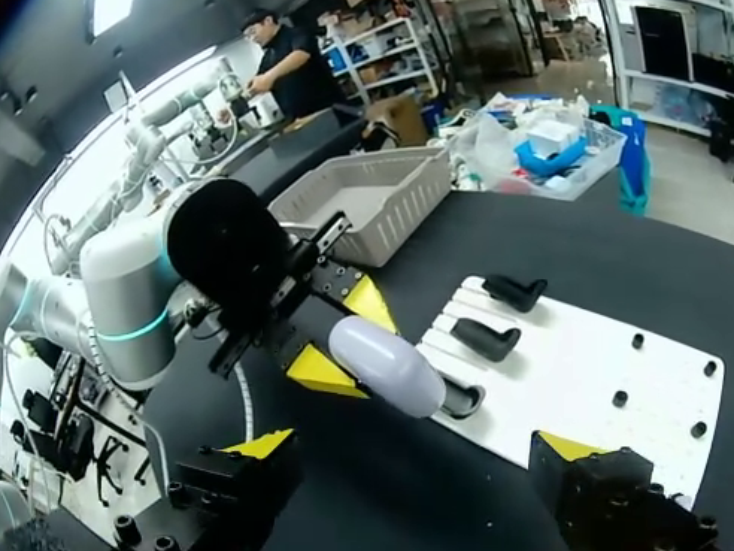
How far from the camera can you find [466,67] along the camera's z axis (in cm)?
309.8

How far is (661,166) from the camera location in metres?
1.378

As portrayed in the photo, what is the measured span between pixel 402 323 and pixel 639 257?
29.6 cm

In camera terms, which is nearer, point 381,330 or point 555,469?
point 555,469

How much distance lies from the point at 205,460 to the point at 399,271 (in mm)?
374

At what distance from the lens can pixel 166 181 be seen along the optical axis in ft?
9.182

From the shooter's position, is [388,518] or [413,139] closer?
[388,518]

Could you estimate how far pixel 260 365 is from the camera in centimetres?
41.9

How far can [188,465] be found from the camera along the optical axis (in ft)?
0.201

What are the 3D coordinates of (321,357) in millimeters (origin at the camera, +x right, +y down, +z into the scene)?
(-22, 38, 144)

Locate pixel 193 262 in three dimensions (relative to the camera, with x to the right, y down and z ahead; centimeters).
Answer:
(-10.5, -1.1, 17.0)

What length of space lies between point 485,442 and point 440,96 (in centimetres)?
354.6

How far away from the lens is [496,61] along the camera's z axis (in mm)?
3771

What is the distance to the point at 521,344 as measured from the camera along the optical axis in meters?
0.257

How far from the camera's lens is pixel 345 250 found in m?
0.467

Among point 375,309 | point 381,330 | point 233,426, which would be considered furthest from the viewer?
point 233,426

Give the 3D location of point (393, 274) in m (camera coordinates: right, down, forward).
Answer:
(0.035, -0.002, 0.427)

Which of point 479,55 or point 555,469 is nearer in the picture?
point 555,469

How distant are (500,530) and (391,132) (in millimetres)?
2449

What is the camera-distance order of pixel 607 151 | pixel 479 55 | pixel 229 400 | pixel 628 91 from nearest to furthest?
pixel 229 400
pixel 607 151
pixel 628 91
pixel 479 55

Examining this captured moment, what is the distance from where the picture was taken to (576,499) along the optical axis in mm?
50

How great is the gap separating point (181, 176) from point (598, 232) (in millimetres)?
3366

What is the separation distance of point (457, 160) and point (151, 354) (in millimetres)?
963
